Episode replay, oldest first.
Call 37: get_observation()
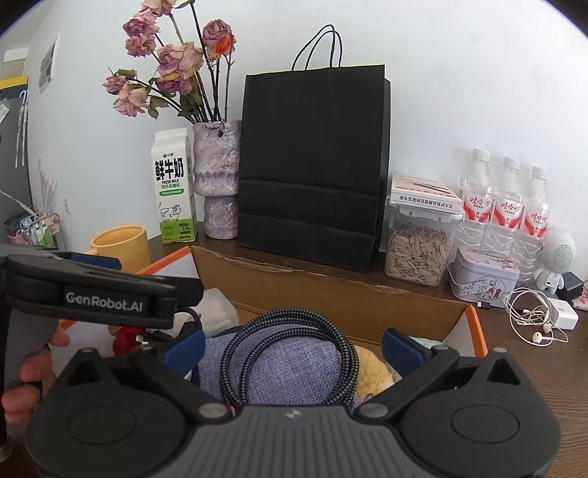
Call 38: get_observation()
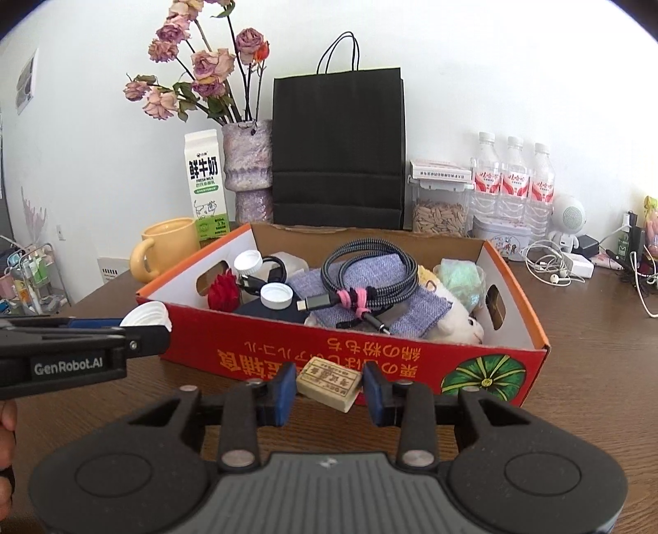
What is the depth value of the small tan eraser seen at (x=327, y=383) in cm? 13.6
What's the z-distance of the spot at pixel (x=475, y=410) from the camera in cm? 7.4
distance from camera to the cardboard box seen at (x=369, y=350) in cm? 18.8
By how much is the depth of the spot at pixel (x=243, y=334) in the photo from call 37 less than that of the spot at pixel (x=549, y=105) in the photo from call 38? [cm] 23.1
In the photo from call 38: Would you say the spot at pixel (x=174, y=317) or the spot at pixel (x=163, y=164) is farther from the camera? spot at pixel (x=163, y=164)
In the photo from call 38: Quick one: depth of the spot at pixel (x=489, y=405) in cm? 7.8
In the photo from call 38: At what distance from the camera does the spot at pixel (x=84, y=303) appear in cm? 37.7
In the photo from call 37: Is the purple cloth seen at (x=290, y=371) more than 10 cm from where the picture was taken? Yep.
